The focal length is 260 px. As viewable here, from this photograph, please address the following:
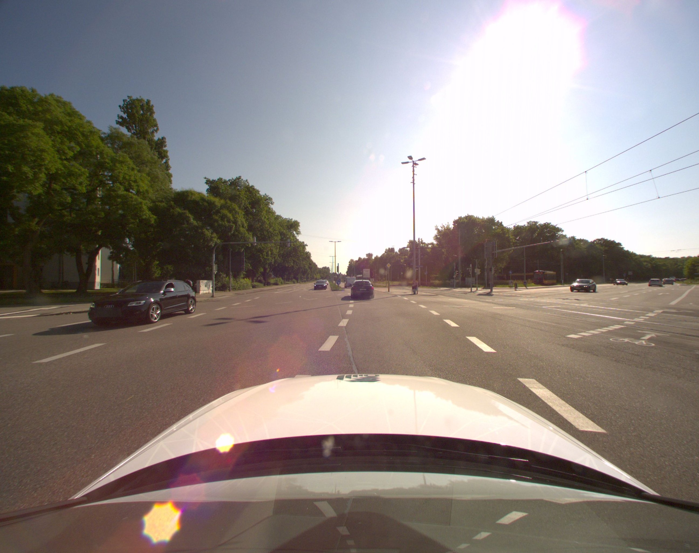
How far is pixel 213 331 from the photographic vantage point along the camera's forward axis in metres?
8.10

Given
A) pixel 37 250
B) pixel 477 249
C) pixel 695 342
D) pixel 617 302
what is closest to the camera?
pixel 695 342

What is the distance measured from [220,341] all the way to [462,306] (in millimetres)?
14299

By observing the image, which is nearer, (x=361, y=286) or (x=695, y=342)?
(x=695, y=342)

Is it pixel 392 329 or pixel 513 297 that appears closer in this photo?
pixel 392 329

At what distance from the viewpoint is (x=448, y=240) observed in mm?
71587

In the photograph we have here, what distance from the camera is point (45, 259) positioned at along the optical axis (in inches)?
941

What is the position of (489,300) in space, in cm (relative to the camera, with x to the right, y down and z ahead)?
(1061, 201, 2049)

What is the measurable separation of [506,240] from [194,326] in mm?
75065

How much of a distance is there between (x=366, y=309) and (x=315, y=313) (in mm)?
3006

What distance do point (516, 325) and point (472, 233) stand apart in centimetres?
6808

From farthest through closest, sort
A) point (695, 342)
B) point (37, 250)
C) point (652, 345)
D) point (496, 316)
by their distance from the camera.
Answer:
point (37, 250), point (496, 316), point (695, 342), point (652, 345)

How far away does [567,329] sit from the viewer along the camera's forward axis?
847cm

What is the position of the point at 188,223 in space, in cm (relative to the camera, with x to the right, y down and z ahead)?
(-1635, -505, 2582)

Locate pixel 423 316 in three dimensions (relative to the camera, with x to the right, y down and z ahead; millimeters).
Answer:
(2869, 1721, 10916)

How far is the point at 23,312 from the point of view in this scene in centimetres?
1500

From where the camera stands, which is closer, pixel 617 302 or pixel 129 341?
pixel 129 341

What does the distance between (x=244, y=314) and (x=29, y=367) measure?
7.28 meters

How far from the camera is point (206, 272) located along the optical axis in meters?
30.9

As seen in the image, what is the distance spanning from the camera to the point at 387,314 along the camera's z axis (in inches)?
455

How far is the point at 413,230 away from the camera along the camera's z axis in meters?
28.1

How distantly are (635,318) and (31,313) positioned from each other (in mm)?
30636

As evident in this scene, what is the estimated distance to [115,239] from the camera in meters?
24.4
